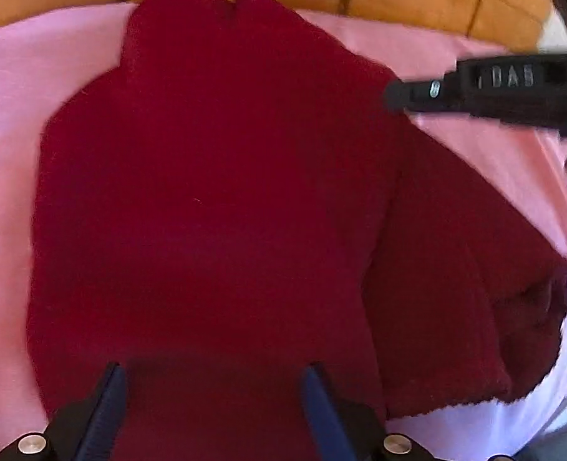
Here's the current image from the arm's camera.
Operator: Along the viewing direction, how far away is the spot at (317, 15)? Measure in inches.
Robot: approx. 20in
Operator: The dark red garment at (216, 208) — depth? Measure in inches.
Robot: approx. 6in
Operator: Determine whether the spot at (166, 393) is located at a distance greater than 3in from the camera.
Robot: yep
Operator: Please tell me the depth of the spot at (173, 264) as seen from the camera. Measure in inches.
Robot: approx. 5in
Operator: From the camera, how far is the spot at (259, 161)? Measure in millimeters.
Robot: approx. 155mm
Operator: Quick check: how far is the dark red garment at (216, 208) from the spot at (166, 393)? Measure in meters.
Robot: approx. 0.07m
